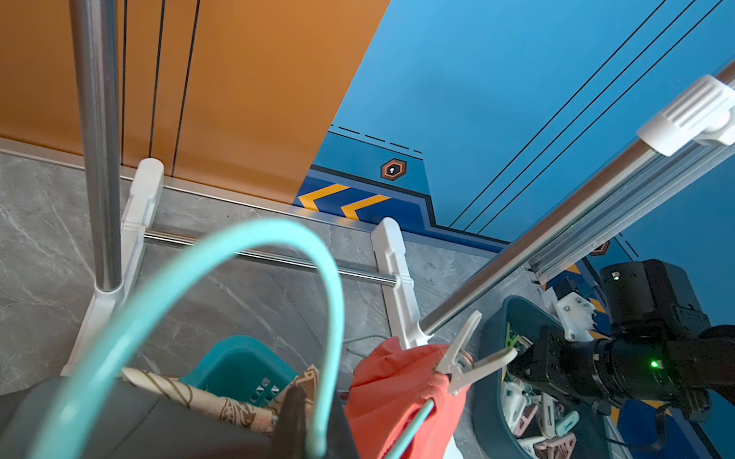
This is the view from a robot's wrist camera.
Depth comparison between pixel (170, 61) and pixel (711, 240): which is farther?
pixel (711, 240)
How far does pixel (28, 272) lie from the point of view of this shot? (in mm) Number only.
343
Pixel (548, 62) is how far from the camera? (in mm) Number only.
520
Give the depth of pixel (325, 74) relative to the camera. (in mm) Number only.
456
